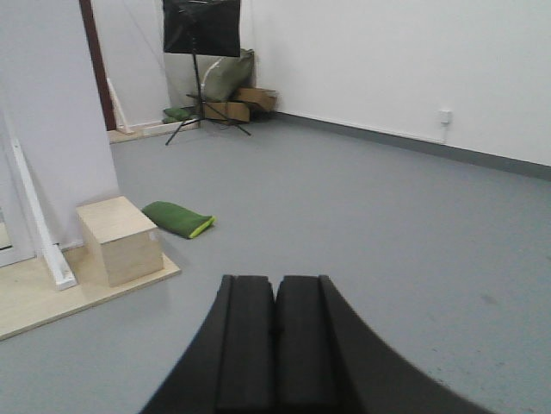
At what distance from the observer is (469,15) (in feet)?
8.956

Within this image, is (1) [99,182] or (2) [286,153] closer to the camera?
(1) [99,182]

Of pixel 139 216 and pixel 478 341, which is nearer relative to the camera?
pixel 478 341

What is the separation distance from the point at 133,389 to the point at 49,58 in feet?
4.632

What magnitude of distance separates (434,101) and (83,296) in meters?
2.586

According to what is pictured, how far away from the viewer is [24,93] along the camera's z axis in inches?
72.86

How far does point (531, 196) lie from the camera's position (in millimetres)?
2391

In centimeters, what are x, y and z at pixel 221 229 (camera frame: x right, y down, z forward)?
(-28.0, 18.3, 221.8)

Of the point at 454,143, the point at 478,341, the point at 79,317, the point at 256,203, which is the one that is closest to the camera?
the point at 478,341

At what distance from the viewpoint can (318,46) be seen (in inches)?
152.58

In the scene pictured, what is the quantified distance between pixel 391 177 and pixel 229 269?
143.6 centimetres

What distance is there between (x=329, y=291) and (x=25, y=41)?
2.078 metres

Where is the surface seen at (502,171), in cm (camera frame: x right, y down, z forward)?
(146.3, -15.2, 277.9)

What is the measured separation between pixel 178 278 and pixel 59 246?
0.696 m

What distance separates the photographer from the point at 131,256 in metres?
1.752

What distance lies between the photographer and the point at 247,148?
3.656 metres

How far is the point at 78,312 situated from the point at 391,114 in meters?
2.687

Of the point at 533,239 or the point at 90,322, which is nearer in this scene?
the point at 90,322

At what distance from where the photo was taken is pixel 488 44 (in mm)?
2683

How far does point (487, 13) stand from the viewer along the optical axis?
103.67 inches

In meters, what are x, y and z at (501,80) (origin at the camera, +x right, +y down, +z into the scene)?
(1.404, -0.710, 2.678)

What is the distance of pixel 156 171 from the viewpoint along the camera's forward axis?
127.13 inches

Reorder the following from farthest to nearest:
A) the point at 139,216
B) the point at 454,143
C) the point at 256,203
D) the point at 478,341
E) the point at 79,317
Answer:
the point at 454,143 > the point at 256,203 > the point at 139,216 > the point at 79,317 > the point at 478,341
